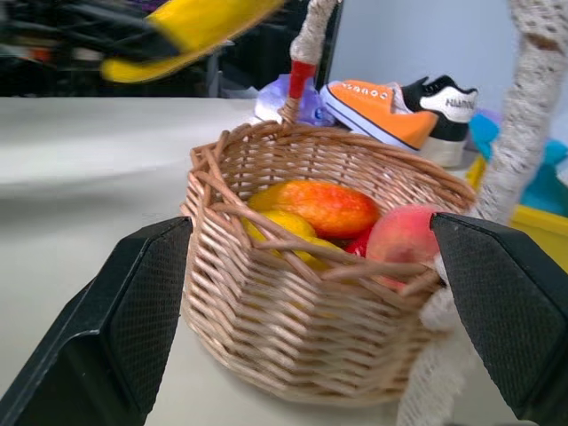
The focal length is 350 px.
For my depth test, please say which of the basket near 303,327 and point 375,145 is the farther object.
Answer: point 375,145
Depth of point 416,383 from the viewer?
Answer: 0.163 meters
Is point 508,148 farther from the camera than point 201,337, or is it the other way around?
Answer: point 201,337
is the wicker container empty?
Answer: no, there's fruit in it
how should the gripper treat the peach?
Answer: gently, with a light grip
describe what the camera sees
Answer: A wicker basket of fruit sits on a white table between two black gripper fingers, with small shoes behind it and a blurry yellow object at the upper left.
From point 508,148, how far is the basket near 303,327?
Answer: 0.110 meters
